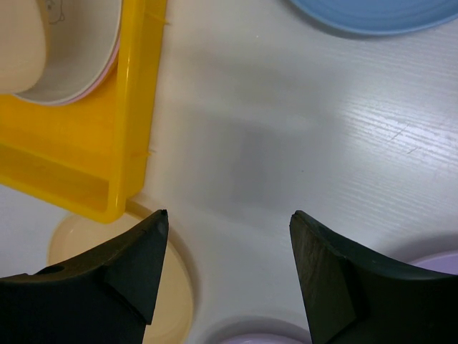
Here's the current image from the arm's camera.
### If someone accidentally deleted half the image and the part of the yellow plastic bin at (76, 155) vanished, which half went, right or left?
left

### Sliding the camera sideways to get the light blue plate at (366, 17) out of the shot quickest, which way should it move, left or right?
left

